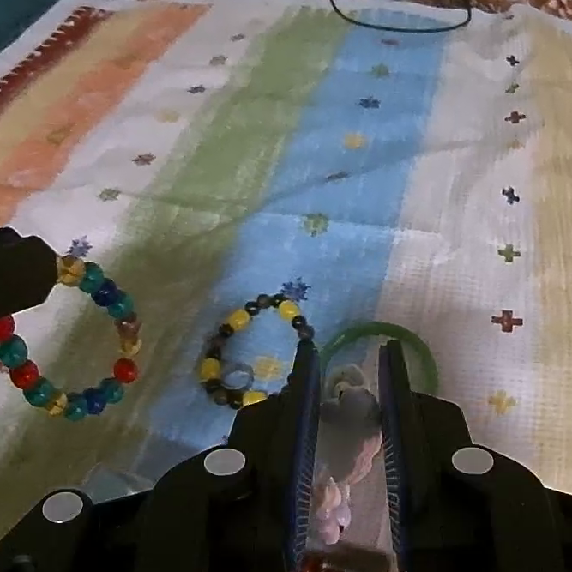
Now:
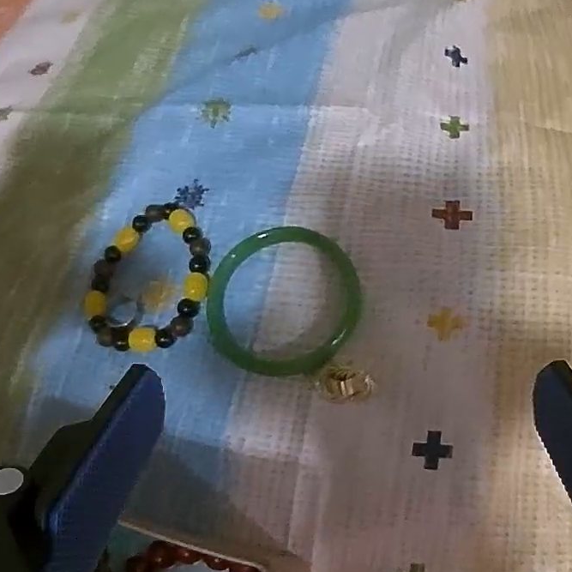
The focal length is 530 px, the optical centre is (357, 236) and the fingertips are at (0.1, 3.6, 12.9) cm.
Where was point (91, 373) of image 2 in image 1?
[205, 424]
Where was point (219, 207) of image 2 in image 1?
[320, 302]
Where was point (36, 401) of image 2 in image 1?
[150, 442]
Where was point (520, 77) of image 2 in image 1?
[559, 213]
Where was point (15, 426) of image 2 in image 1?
[127, 463]
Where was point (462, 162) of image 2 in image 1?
[514, 281]
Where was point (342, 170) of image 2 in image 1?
[421, 282]
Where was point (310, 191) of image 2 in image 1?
[396, 297]
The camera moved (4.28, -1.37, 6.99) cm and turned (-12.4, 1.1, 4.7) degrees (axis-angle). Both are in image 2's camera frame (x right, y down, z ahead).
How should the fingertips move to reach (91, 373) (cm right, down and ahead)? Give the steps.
In image 1: (205, 424)
Lens distortion: too large to triangulate
Depth ~ 23.0 cm
Right of the camera ~ -13.0 cm
Down from the camera ~ 6.7 cm
Offset = (right, down, depth) - fingertips = (-13.0, 6.7, 23.0) - (0.1, 3.6, 12.9) = (-13.1, 3.1, 10.1) cm
Is that point where the fingertips would close? no
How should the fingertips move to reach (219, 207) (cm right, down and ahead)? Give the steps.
In image 1: (320, 302)
Lens distortion: small
With the camera's turn undone = (320, 302) rotated by (12.4, -1.1, -4.7) degrees = (311, 190)
Disparity in x = 311 - 219 = 92 px
Pixels from centre = 311 - 357 = -46 px
Depth = (focal length * move right - pixels from centre * move ahead) / disparity = (530 * 4.28 - (-46) * 6.99) / 92 = (2268.4 - (-321.54)) / 92 = 2589.94 / 92 = 28.2 cm
Right of the camera ~ -7.5 cm
Down from the camera ~ -1.6 cm
Offset = (right, down, depth) - fingertips = (-7.5, -1.6, 28.2) - (0.1, 3.6, 12.9) = (-7.6, -5.2, 15.3) cm
Is that point where the fingertips would close? no
